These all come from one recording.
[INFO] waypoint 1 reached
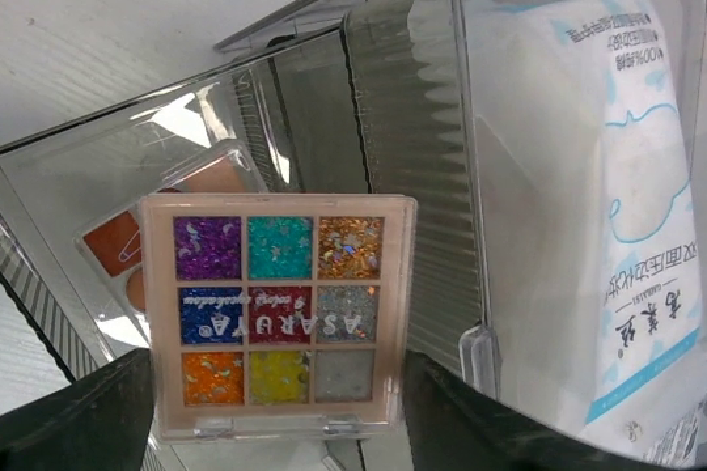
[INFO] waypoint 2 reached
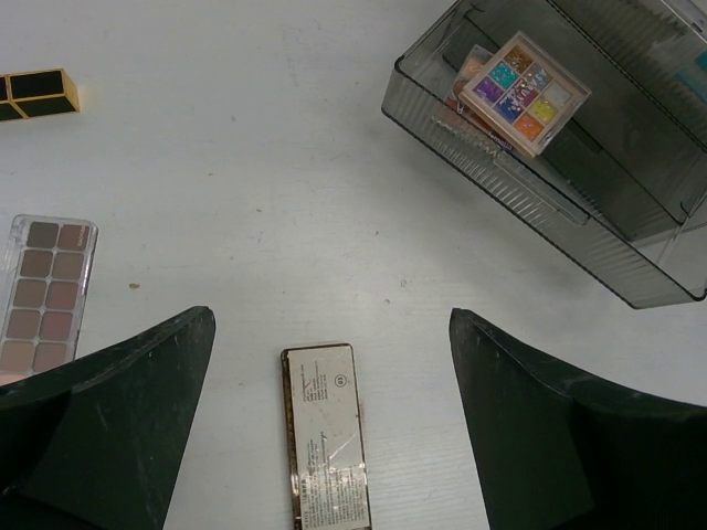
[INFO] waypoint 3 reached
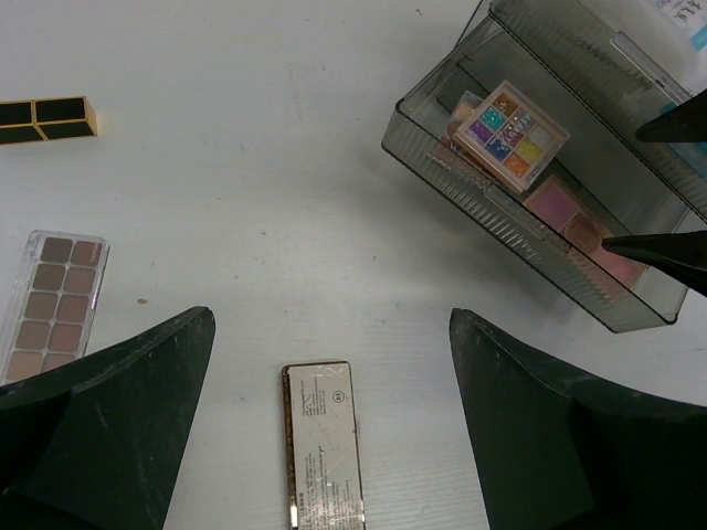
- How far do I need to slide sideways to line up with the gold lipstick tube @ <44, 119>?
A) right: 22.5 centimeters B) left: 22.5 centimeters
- B
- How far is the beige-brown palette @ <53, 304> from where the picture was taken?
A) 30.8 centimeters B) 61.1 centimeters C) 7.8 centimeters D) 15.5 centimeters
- A
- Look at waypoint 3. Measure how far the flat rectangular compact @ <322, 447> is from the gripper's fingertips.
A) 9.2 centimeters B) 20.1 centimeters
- B
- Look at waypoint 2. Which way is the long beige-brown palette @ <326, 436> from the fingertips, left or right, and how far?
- Left: 0.8 centimeters
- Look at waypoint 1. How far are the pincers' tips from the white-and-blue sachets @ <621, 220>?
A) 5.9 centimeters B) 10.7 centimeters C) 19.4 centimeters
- B
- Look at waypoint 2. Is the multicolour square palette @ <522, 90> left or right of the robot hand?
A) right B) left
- A
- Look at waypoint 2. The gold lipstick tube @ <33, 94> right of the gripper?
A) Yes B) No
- B
